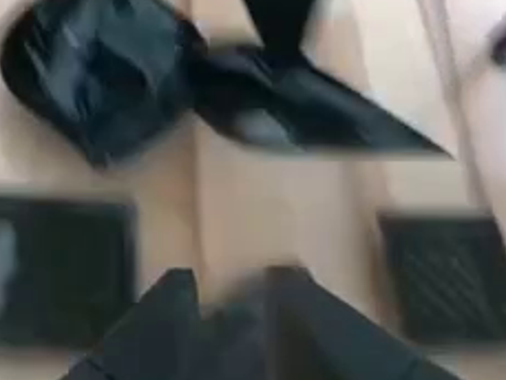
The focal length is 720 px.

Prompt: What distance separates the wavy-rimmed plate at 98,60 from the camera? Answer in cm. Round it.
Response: Approximately 29 cm.

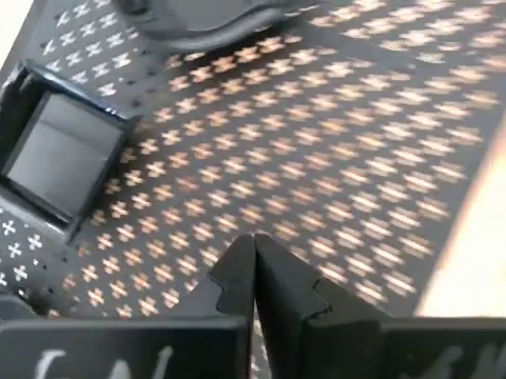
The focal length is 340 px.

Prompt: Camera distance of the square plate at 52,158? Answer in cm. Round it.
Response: Approximately 16 cm.

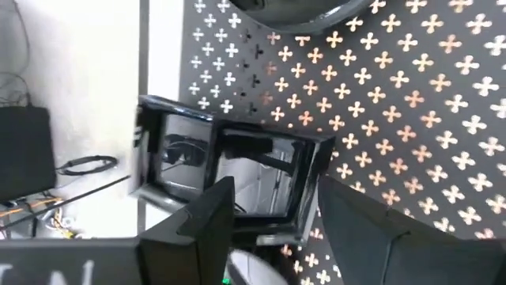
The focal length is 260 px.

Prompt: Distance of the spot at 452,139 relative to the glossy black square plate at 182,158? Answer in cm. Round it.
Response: Approximately 13 cm.

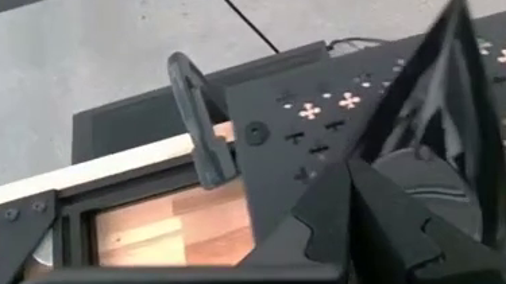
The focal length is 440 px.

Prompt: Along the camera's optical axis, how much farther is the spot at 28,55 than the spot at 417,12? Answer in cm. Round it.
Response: Approximately 31 cm.

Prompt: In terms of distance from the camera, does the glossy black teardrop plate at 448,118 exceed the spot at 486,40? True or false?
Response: False.

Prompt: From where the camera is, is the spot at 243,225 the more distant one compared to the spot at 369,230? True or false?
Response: True.

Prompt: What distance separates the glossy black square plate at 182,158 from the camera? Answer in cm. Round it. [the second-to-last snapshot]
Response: Approximately 15 cm.

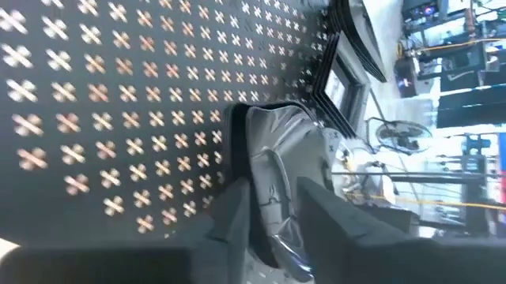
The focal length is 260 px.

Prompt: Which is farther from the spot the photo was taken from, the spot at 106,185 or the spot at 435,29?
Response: The spot at 435,29.

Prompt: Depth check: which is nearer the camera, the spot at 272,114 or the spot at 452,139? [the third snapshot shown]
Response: The spot at 452,139.

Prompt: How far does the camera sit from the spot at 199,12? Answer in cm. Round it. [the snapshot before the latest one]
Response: Approximately 138 cm.

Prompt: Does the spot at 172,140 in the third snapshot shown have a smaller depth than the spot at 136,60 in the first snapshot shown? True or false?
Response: True.

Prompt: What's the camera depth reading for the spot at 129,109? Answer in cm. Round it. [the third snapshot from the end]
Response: Approximately 148 cm.

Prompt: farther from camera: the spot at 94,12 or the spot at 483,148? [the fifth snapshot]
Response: The spot at 483,148.

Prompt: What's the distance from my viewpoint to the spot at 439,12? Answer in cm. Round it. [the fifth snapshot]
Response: Approximately 353 cm.

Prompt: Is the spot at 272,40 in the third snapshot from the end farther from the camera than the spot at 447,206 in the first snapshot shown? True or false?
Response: False.

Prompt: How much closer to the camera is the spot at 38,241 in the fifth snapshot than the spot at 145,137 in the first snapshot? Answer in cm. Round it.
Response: 20 cm.

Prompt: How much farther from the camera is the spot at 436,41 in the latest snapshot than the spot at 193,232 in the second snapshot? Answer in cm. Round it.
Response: 339 cm.

